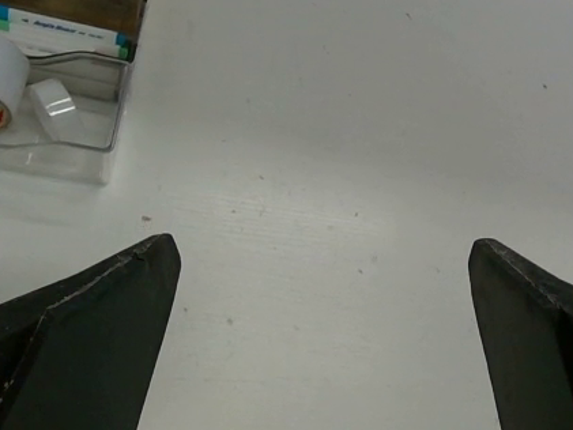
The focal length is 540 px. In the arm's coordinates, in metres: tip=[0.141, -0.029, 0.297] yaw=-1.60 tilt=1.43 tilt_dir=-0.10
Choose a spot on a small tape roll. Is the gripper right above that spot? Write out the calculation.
Small tape roll: pixel (56, 110)
Going straight down, the gripper lands at: (173, 397)
Error right in the picture ≈ -0.119 m
Error up in the picture ≈ 0.184 m
Picture right, in the arm's axes = (cos(yaw), sin(yaw)) = (cos(-1.60), sin(-1.60)) = (-0.029, -1.000)
Picture up, in the arm's axes = (-sin(yaw), cos(yaw)) = (1.000, -0.029)
Move = error right × picture right + error up × picture up = -0.119 × (-0.029, -1.000) + 0.184 × (1.000, -0.029) = (0.187, 0.114) m
Target = tip + move = (0.141, -0.029) + (0.187, 0.114) = (0.328, 0.085) m
Length of the move = √(0.187² + 0.114²) = 0.219 m
Lined up (within 0.02 m)? 0.219 ≥ 0.02, so no
